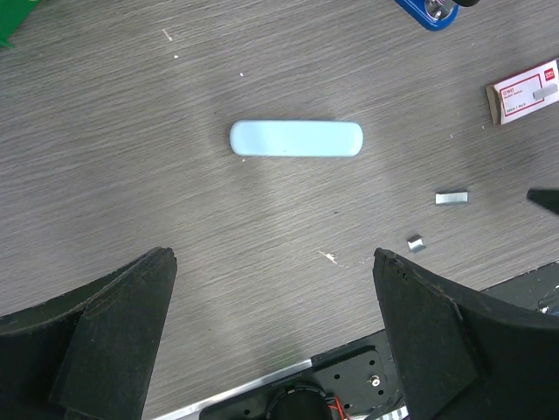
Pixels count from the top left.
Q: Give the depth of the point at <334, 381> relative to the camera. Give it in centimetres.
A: The depth is 36.7 cm.
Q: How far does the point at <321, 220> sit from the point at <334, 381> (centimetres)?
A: Close to 17.9 cm.
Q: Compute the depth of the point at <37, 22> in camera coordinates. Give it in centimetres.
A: Around 26.5 cm.
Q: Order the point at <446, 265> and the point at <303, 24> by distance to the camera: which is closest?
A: Going with the point at <303, 24>.
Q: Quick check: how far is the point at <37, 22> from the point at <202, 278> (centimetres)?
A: The distance is about 24.8 cm.
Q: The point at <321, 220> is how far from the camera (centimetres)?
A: Looks like 33.1 cm.
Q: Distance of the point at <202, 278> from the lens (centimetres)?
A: Looks like 32.6 cm.
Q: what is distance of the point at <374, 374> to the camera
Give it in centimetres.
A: 37.3 cm from the camera.
